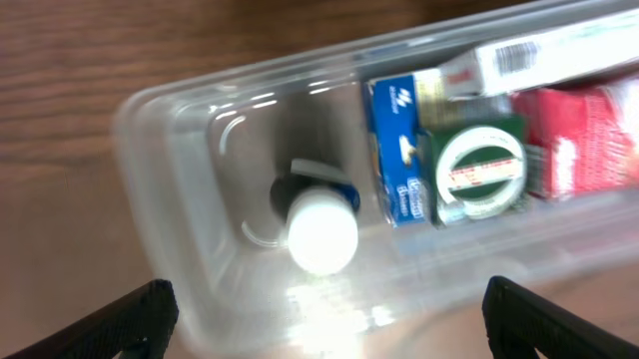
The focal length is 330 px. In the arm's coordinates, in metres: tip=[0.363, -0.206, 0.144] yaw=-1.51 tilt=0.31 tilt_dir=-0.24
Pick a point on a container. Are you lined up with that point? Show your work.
Container: pixel (214, 130)
Spot straight below the gripper: (310, 245)
Offset right in the picture ≈ -0.064 m
Offset up in the picture ≈ 0.047 m
Picture right, in the arm's axes = (cos(yaw), sin(yaw)) = (cos(-1.51), sin(-1.51)) = (0.061, -0.998)
Picture up, in the arm's axes = (-sin(yaw), cos(yaw)) = (0.998, 0.061)
Move = offset right × picture right + offset up × picture up = -0.064 × (0.061, -0.998) + 0.047 × (0.998, 0.061) = (0.043, 0.067) m
Target = tip + move = (0.363, -0.206) + (0.043, 0.067) = (0.406, -0.139) m
Length of the move = √(0.043² + 0.067²) = 0.080 m
Lined up (within 0.02 m)? 0.080 ≥ 0.02, so no
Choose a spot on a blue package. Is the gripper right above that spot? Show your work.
Blue package: pixel (389, 93)
Spot straight below the gripper: (310, 245)
Offset right in the picture ≈ 0.055 m
Offset up in the picture ≈ 0.072 m
Picture right, in the arm's axes = (cos(yaw), sin(yaw)) = (cos(-1.51), sin(-1.51)) = (0.061, -0.998)
Picture up, in the arm's axes = (-sin(yaw), cos(yaw)) = (0.998, 0.061)
Move = offset right × picture right + offset up × picture up = 0.055 × (0.061, -0.998) + 0.072 × (0.998, 0.061) = (0.075, -0.050) m
Target = tip + move = (0.363, -0.206) + (0.075, -0.050) = (0.438, -0.256) m
Length of the move = √(0.075² + (-0.050)²) = 0.090 m
Lined up (within 0.02 m)? 0.090 ≥ 0.02, so no
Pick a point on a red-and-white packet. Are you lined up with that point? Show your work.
Red-and-white packet: pixel (584, 120)
Spot straight below the gripper: (310, 245)
Offset right in the picture ≈ 0.160 m
Offset up in the picture ≈ 0.055 m
Picture right, in the arm's axes = (cos(yaw), sin(yaw)) = (cos(-1.51), sin(-1.51)) = (0.061, -0.998)
Picture up, in the arm's axes = (-sin(yaw), cos(yaw)) = (0.998, 0.061)
Move = offset right × picture right + offset up × picture up = 0.160 × (0.061, -0.998) + 0.055 × (0.998, 0.061) = (0.065, -0.156) m
Target = tip + move = (0.363, -0.206) + (0.065, -0.156) = (0.428, -0.362) m
Length of the move = √(0.065² + (-0.156)²) = 0.169 m
Lined up (within 0.02 m)? 0.169 ≥ 0.02, so no
